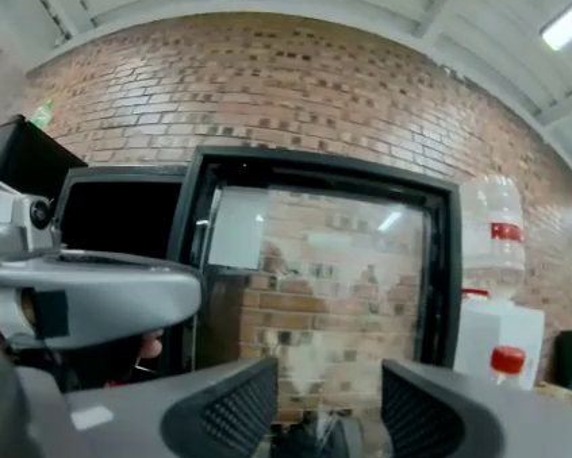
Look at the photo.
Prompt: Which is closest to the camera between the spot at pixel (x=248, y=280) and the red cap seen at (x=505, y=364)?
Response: The red cap seen at (x=505, y=364)

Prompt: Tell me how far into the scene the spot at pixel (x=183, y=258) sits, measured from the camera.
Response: 0.238 m

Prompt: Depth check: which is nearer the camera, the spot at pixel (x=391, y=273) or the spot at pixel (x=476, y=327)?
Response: The spot at pixel (x=391, y=273)

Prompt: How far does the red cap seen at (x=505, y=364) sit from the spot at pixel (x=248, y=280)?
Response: 0.285 m

